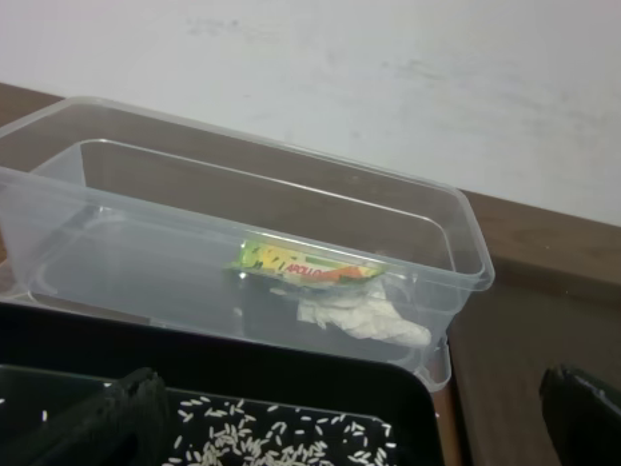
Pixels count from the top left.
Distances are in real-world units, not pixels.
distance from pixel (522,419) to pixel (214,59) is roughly 0.510 m
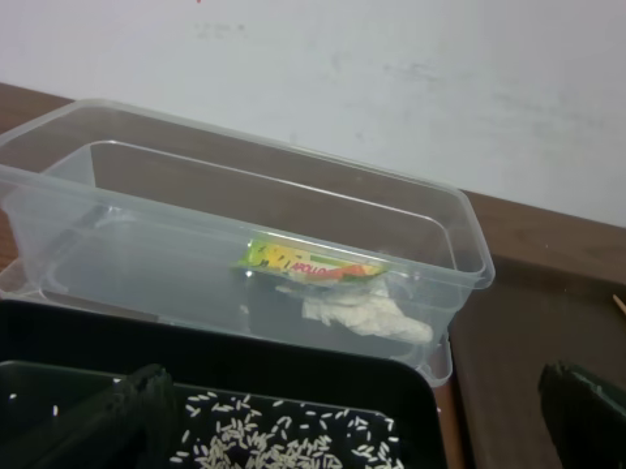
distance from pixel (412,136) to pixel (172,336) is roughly 0.430 m
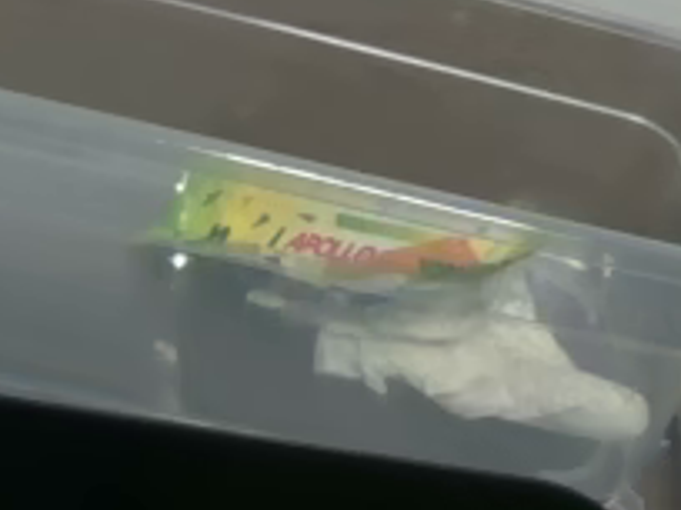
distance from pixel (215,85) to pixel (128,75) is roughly 0.030 m
